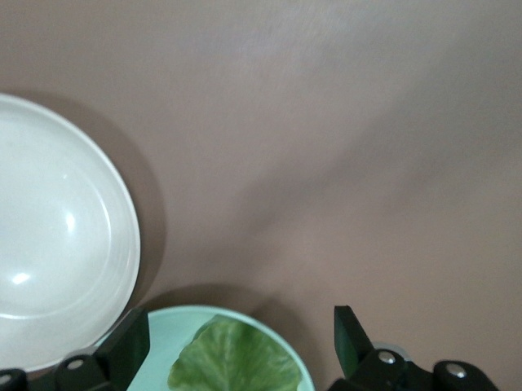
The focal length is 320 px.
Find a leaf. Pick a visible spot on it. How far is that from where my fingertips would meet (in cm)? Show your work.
Where the fingertips would meet: at (242, 311), depth ~ 16.4 cm
Leaf: at (231, 356), depth ~ 23.3 cm
Forward = object depth - fingertip depth = 23.3 - 16.4 = 6.9 cm
Right of the fingertips ~ -1.3 cm
Down from the fingertips ~ 5.9 cm
Total distance = sqrt(forward**2 + right**2 + down**2) = sqrt(6.9**2 + (-1.3)**2 + 5.9**2) = 9.2 cm
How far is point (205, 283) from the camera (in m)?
0.250
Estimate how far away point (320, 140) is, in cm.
23.2
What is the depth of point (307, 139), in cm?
23.2
